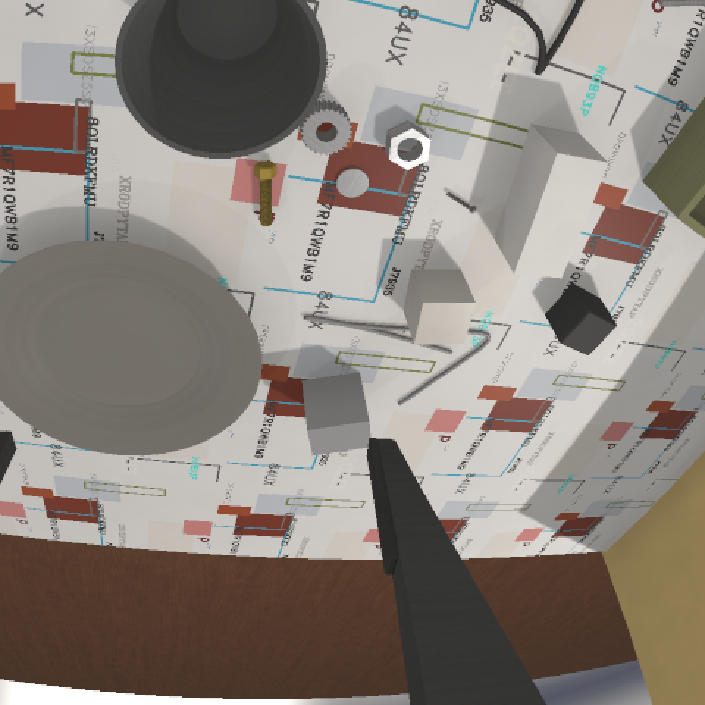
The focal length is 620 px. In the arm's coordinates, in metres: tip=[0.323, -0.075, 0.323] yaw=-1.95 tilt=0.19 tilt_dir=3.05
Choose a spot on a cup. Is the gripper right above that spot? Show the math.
Cup: pixel (221, 72)
Spot straight below the gripper: (222, 44)
Offset right in the image ≈ -0.001 m
Offset up in the image ≈ -0.011 m
Image right, in the arm's axes = (cos(yaw), sin(yaw)) = (cos(-1.95), sin(-1.95)) = (-0.370, -0.929)
Image up, in the arm's axes = (-sin(yaw), cos(yaw)) = (0.929, -0.370)
Move = offset right · image right + offset up · image up = -0.001 · (-0.370, -0.929) + (-0.011) · (0.929, -0.370) = (-0.010, 0.005) m
Goal = tip + move = (0.323, -0.075) + (-0.010, 0.005) = (0.313, -0.070) m
Length of the move = √((-0.010)² + 0.005²) = 0.011 m
Lined up (within 0.02 m)? 0.011 < 0.02, so yes
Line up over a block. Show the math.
Block: pixel (548, 201)
Spot straight below the gripper: (222, 44)
Offset right in the image ≈ 0.204 m
Offset up in the image ≈ -0.081 m
Image right, in the arm's axes = (cos(yaw), sin(yaw)) = (cos(-1.95), sin(-1.95)) = (-0.370, -0.929)
Image up, in the arm's axes = (-sin(yaw), cos(yaw)) = (0.929, -0.370)
Move = offset right · image right + offset up · image up = 0.204 · (-0.370, -0.929) + (-0.081) · (0.929, -0.370) = (-0.151, -0.160) m
Goal = tip + move = (0.323, -0.075) + (-0.151, -0.160) = (0.172, -0.235) m
Length of the move = √((-0.151)² + (-0.160)²) = 0.220 m
Lined up before moving (within 0.02 m)? 0.220 ≥ 0.02, so no
